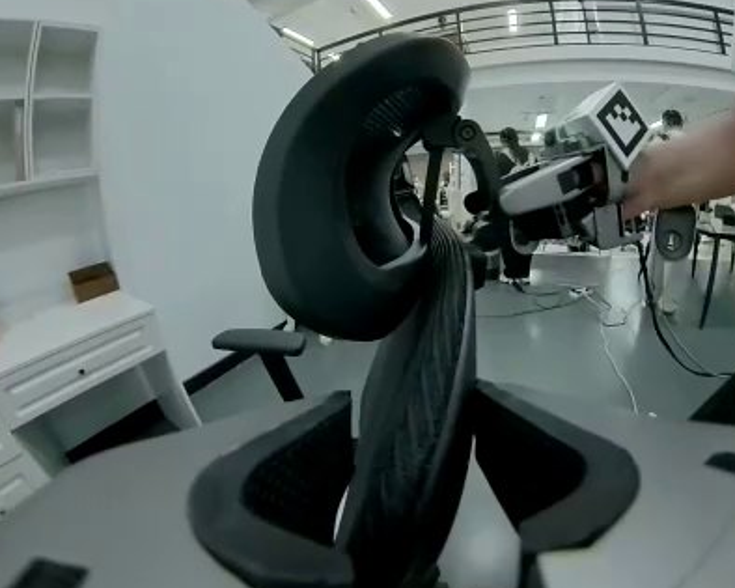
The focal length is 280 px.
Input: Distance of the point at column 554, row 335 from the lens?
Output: 1.78 m.
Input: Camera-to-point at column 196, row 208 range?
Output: Approximately 1.49 m.
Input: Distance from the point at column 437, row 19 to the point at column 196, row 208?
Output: It comes to 4.80 m.
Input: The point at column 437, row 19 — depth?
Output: Around 3.19 m.
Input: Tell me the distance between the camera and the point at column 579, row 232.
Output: It's about 0.26 m away.
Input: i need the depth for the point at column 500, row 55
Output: It's roughly 2.93 m from the lens.
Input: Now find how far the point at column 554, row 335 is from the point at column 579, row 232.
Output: About 1.92 m.
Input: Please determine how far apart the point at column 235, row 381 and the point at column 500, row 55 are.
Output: About 5.05 m, straight-line.
